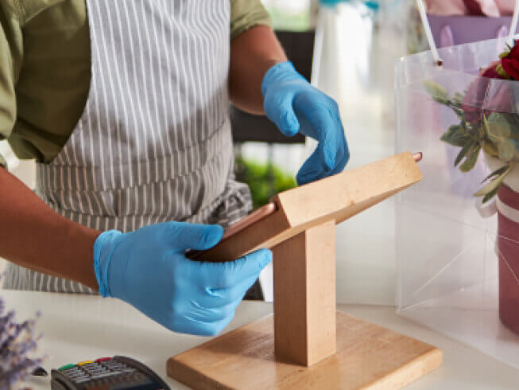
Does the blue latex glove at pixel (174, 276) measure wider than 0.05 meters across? yes
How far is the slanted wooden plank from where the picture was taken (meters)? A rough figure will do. 1.3 meters from the camera.
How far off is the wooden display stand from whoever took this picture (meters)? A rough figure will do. It's 1.4 meters away.
